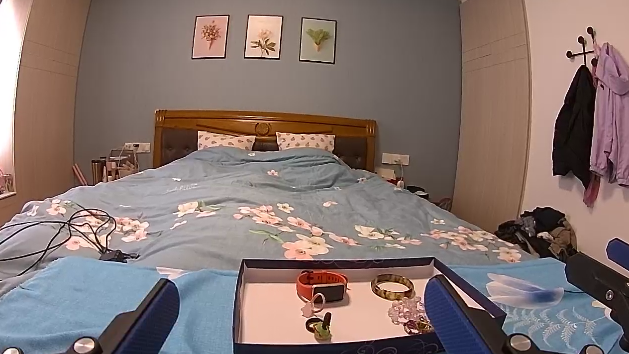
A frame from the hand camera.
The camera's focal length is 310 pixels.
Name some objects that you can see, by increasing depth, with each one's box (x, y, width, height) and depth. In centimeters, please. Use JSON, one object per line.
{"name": "red smartwatch", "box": [296, 270, 52, 33], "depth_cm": 36.4}
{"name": "white patterned pillow", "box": [198, 131, 58, 20], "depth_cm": 222.0}
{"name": "framed botanical picture", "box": [192, 15, 37, 44], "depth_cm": 224.0}
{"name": "white patterned pillow", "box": [276, 132, 59, 20], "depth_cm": 226.6}
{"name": "framed botanical picture", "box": [244, 15, 39, 45], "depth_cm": 228.7}
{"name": "framed botanical picture", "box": [300, 17, 37, 47], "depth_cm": 232.3}

